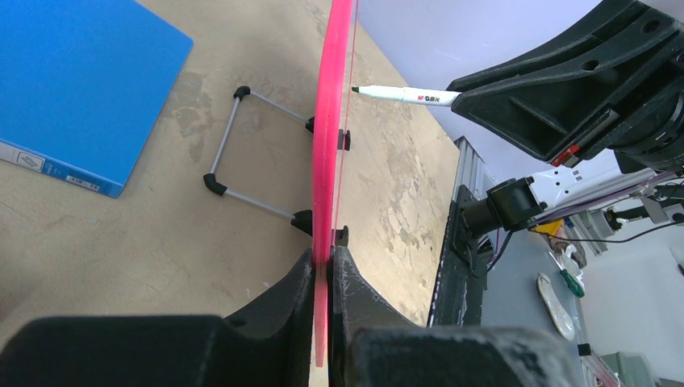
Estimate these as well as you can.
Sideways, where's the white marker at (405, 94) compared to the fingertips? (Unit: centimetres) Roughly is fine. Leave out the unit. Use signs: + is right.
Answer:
+5
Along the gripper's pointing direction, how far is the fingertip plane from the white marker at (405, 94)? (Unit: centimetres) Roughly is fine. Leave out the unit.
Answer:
12
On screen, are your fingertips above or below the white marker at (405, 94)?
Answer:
below
